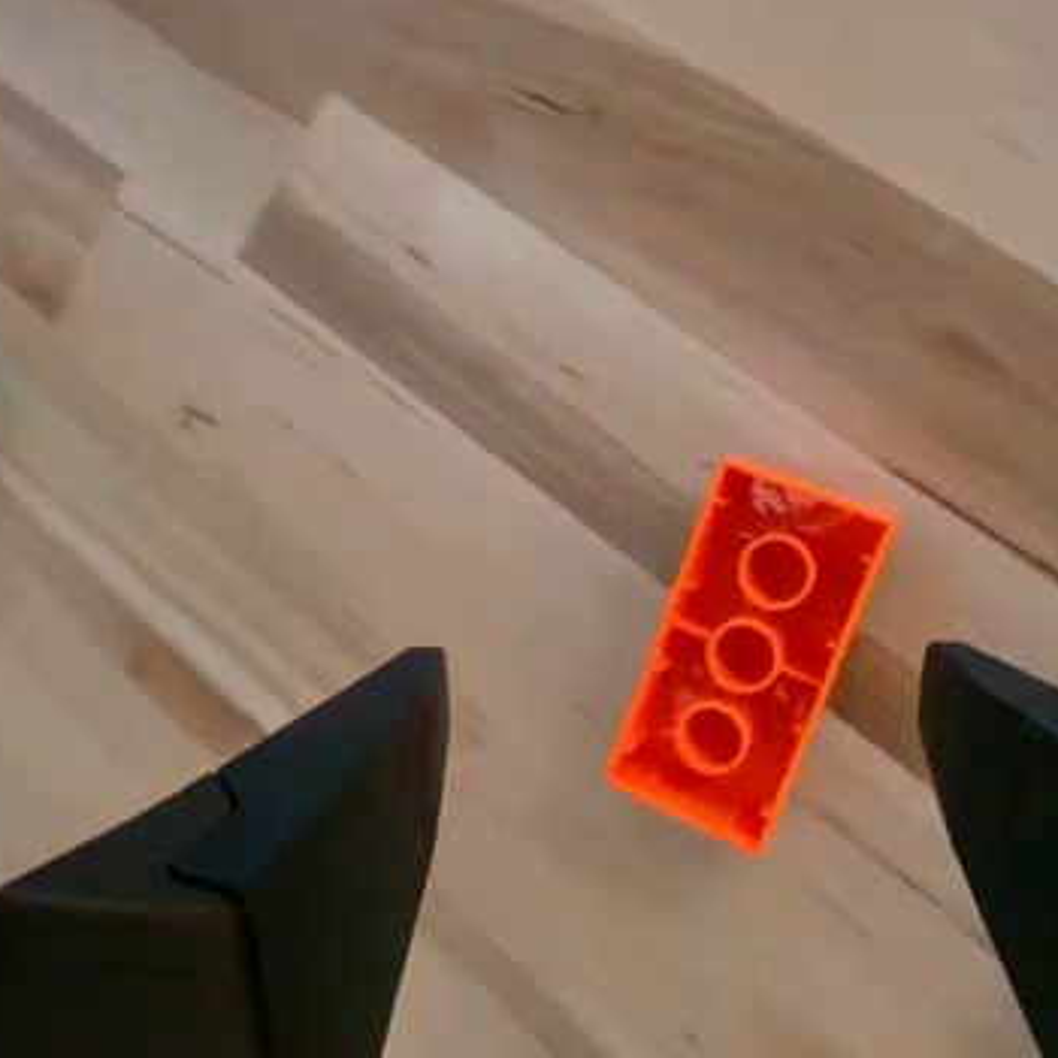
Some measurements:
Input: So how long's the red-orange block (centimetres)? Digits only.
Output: 6.4
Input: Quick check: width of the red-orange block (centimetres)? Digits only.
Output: 3.1
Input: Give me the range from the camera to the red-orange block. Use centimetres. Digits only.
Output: 17.4
